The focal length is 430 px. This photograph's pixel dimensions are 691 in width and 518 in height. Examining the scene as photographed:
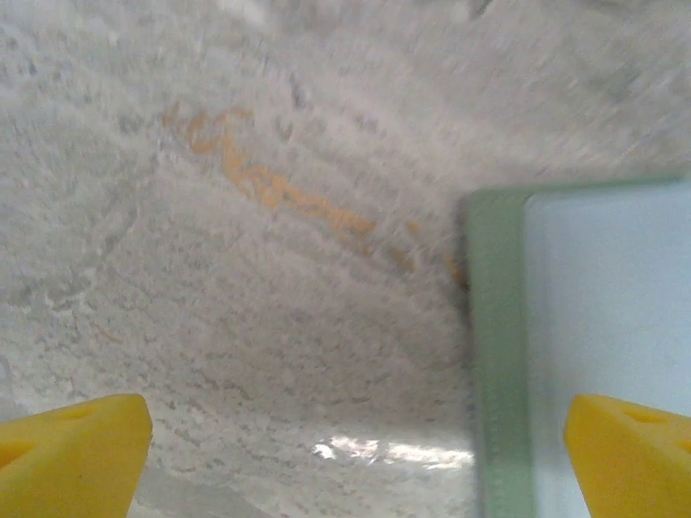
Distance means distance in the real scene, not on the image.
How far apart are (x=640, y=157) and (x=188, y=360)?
0.470ft

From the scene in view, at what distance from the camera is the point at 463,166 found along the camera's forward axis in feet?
0.394

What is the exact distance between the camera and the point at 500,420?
116 millimetres

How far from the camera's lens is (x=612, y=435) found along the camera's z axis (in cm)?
7.7

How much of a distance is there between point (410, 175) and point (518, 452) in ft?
0.269

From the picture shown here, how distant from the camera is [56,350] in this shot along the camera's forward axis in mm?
132

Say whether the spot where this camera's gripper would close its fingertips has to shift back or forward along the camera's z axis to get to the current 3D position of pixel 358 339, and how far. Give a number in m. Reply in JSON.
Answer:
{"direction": "forward", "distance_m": 0.031}

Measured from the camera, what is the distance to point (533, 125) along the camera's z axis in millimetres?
118

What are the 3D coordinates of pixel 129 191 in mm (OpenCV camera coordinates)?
(-67, -21, 128)

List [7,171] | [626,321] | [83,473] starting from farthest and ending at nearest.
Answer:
1. [7,171]
2. [626,321]
3. [83,473]

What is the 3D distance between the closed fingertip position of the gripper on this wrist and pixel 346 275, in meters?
0.043

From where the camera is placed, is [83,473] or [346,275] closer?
[83,473]

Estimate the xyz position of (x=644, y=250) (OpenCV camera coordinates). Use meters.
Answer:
(0.077, -0.002, 0.110)

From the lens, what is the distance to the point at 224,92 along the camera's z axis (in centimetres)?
12.5

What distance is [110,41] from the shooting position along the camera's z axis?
12.7 cm

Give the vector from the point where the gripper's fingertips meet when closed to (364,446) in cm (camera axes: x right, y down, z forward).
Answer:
(0.3, 2.0, 3.2)

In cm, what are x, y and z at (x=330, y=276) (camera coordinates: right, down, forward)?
(-0.6, 0.5, 12.4)

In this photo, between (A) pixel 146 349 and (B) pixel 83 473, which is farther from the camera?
(A) pixel 146 349

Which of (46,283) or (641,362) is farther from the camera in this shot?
(46,283)

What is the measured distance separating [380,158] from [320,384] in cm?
6.9

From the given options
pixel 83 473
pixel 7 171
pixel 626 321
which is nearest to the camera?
pixel 83 473

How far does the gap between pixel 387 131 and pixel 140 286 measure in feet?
0.287

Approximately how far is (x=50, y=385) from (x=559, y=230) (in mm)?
158

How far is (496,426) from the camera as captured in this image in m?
0.116

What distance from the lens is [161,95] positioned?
0.414ft

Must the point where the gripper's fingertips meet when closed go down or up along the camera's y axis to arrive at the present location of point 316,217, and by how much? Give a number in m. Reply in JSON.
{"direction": "up", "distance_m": 0.047}

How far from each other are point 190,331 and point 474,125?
10.3 centimetres
